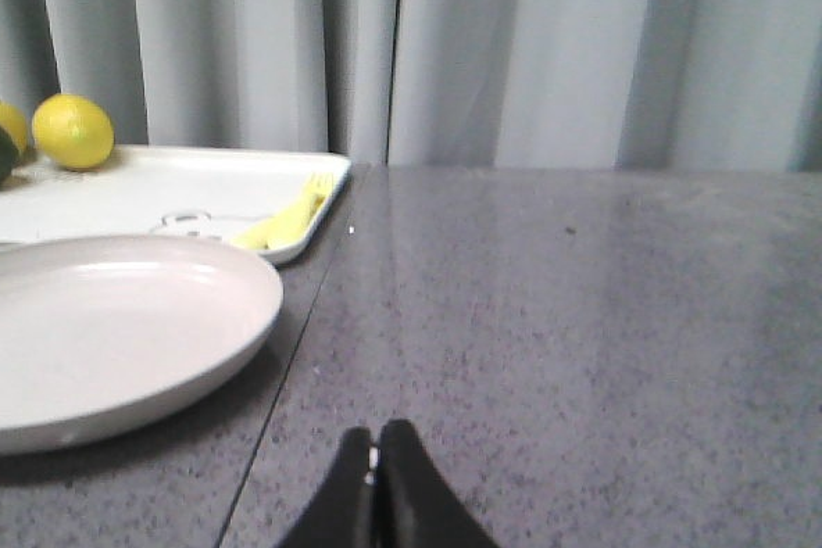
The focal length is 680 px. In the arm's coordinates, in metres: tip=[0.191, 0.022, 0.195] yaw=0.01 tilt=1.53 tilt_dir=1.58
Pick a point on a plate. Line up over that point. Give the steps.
Plate: pixel (77, 340)
Where the gripper would land: below the image
Error right in the image: about -0.159 m
Error up in the image: about 0.215 m
Image right, in the arm's axes = (cos(yaw), sin(yaw)) = (cos(0.01), sin(0.01)) = (1.000, 0.010)
Image up, in the arm's axes = (-sin(yaw), cos(yaw)) = (-0.010, 1.000)
Move = error right * image right + error up * image up = -0.159 * (1.000, 0.010) + 0.215 * (-0.010, 1.000) = (-0.161, 0.213) m
Goal = tip + move = (0.191, 0.022) + (-0.161, 0.213) = (0.030, 0.235) m
Length of the move = sqrt((-0.161)^2 + 0.213^2) = 0.267 m
Lined up to begin with (within 0.02 m)? 0.267 >= 0.02, so no
